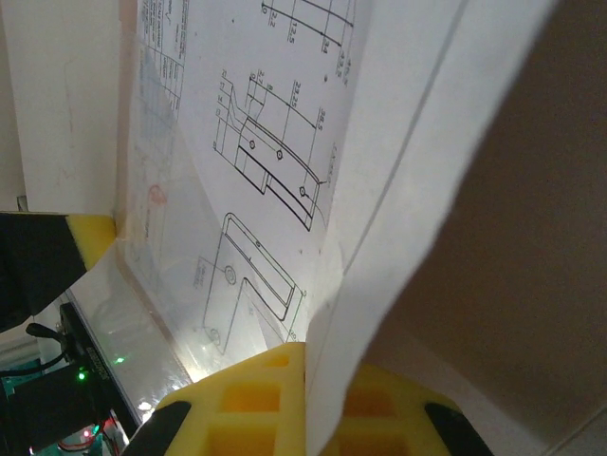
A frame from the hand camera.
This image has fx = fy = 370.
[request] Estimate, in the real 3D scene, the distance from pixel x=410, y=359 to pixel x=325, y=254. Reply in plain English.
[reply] The segment joining pixel x=410, y=359 and pixel x=325, y=254 has a length of 39 mm.
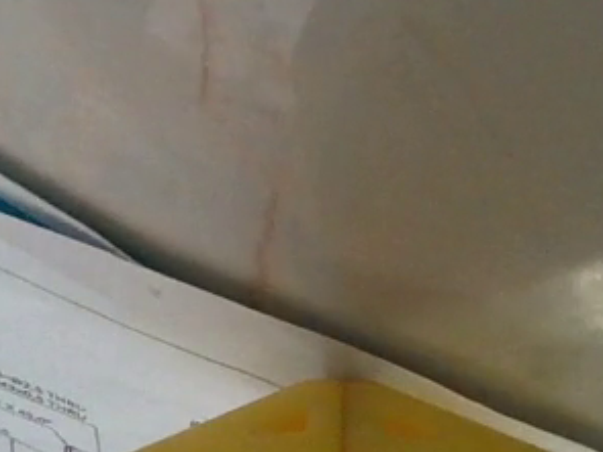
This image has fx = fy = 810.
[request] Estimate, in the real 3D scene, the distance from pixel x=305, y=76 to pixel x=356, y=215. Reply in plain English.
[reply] The segment joining pixel x=305, y=76 and pixel x=356, y=215 has a length of 16 mm.
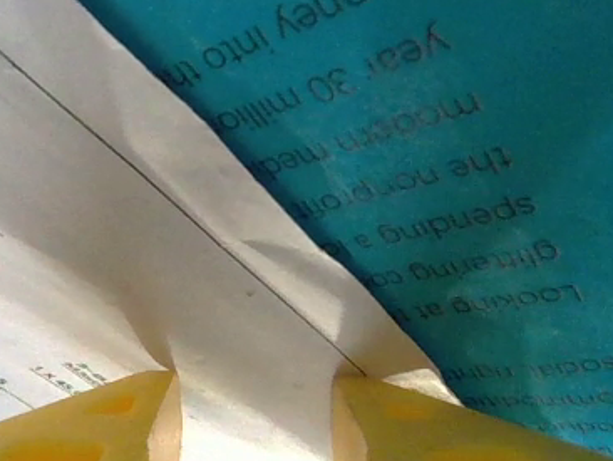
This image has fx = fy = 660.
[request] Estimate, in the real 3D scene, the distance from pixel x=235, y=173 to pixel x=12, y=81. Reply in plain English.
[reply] The segment joining pixel x=235, y=173 and pixel x=12, y=81 has a length of 23 mm.
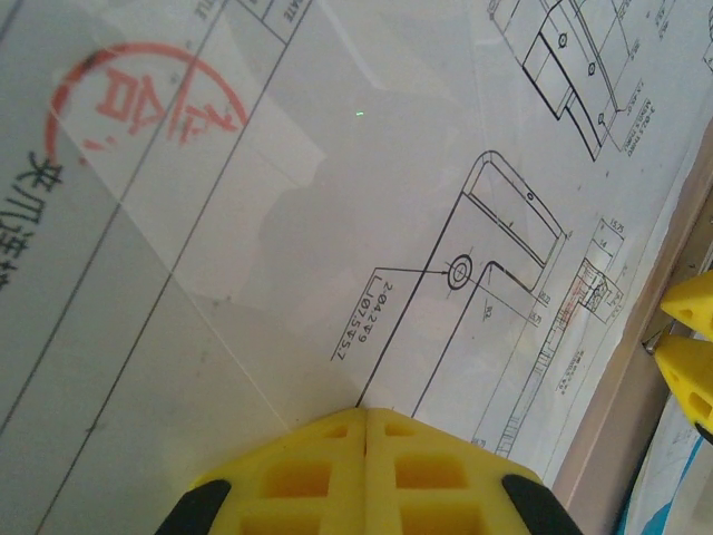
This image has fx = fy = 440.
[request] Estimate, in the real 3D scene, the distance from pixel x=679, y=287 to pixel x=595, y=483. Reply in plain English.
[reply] The segment joining pixel x=679, y=287 and pixel x=595, y=483 has a length of 101 mm.
